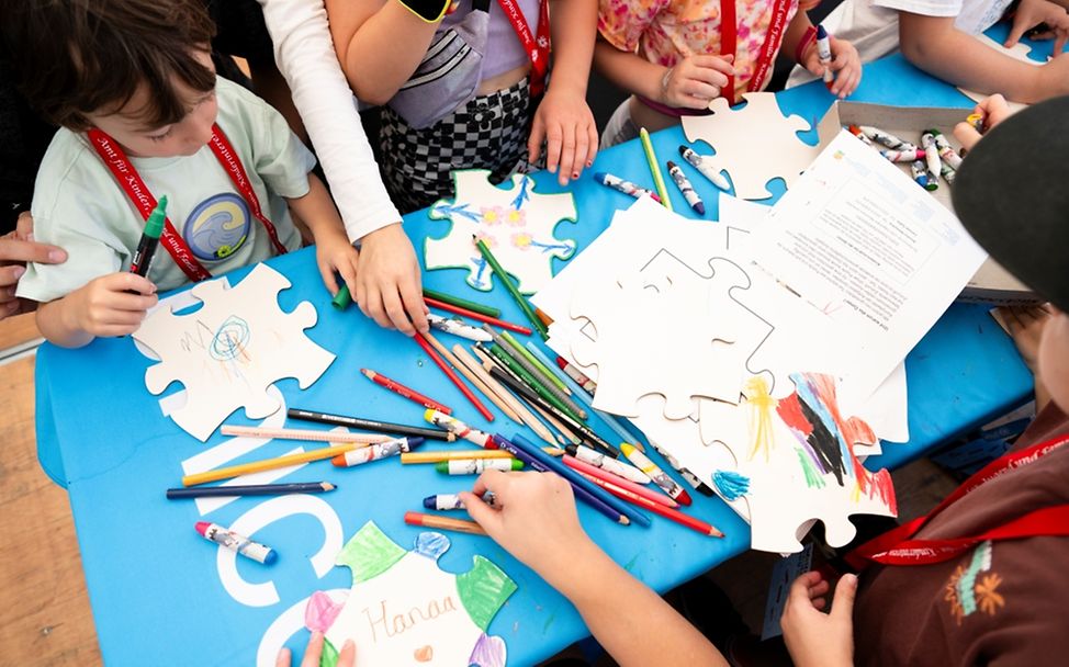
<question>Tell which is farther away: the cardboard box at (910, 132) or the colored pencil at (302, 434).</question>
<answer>The cardboard box.</answer>
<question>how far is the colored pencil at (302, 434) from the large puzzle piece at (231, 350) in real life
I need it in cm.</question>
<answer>Looks like 12.5 cm.</answer>
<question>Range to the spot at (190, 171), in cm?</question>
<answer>86.7 cm.</answer>
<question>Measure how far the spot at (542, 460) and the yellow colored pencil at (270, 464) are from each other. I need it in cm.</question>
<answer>Around 25.7 cm.</answer>
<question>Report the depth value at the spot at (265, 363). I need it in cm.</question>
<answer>About 78.2 cm.</answer>
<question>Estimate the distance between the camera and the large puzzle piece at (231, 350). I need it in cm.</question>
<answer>Around 78.6 cm.</answer>
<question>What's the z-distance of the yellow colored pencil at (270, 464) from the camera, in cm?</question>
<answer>I'd say 72.7 cm.</answer>
